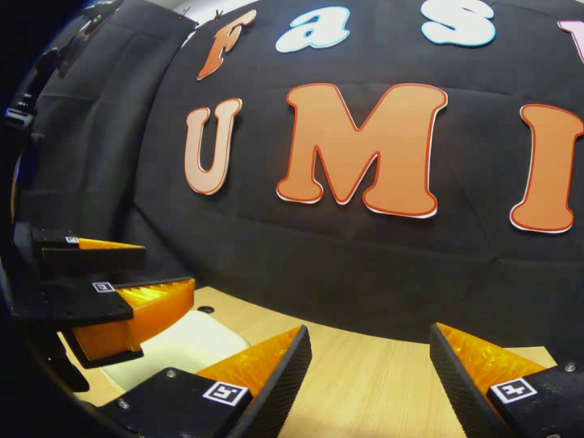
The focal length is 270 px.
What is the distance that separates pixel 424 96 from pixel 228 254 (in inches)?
26.66

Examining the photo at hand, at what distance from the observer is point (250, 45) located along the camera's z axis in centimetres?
67.9

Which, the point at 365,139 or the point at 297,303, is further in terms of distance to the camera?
the point at 297,303

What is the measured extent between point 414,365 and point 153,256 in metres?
0.974

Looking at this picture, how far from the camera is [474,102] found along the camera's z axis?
14.22 inches

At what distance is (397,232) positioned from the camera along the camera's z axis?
0.477 metres

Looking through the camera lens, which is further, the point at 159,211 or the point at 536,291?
the point at 159,211

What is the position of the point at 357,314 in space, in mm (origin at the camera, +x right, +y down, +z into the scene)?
(147, 267, 585)

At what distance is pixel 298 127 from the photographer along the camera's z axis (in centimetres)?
56.2

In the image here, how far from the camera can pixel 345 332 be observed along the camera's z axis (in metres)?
0.612

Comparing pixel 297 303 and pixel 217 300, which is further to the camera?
pixel 217 300

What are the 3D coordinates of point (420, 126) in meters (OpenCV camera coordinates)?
(0.234, -0.202, 0.419)

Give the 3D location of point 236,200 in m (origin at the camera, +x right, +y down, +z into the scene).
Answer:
(-0.152, -0.053, 0.690)

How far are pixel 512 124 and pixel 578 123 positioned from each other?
173 millimetres

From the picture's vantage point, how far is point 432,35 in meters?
0.386

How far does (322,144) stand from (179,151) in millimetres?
542

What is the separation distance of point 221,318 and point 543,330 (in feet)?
2.772

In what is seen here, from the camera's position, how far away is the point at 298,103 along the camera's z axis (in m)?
0.562

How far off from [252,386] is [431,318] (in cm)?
54.3

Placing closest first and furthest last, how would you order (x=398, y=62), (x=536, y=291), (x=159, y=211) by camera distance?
1. (x=536, y=291)
2. (x=398, y=62)
3. (x=159, y=211)

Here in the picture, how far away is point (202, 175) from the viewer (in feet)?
2.454

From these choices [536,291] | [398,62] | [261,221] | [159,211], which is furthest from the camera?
[159,211]

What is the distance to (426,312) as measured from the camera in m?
0.487
